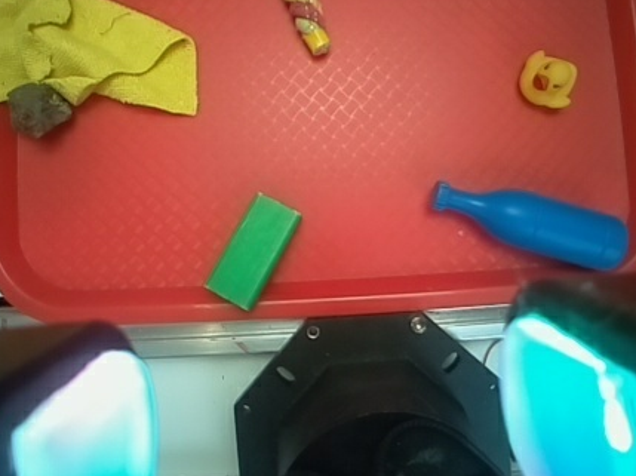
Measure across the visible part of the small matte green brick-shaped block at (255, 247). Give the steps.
Real size ≈ 6.1 cm
Edges: (227, 299), (281, 202)
Size in the image = √((281 - 227)² + (299 - 202)²) = 111 px
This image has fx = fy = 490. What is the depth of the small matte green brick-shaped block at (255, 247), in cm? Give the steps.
Distance from the camera = focal length × real size / size in the image = 490 × 6.1 / 111 = 26.9 cm
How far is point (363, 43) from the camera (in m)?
0.31
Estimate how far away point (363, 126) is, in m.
0.31
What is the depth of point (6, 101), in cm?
29.5
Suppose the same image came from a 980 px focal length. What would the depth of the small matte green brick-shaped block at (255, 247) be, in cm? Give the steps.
Distance from the camera = focal length × real size / size in the image = 980 × 6.1 / 111 = 53.9 cm
